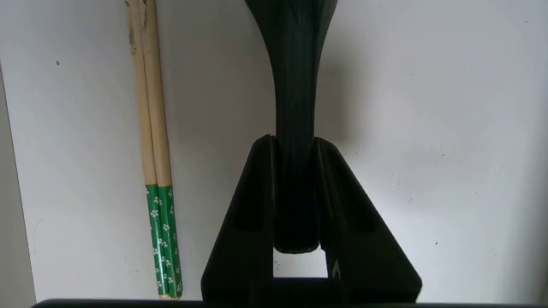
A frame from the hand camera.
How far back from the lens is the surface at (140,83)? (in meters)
0.154 m

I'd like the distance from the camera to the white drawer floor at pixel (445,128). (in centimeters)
15.4 cm

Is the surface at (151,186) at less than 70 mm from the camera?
no

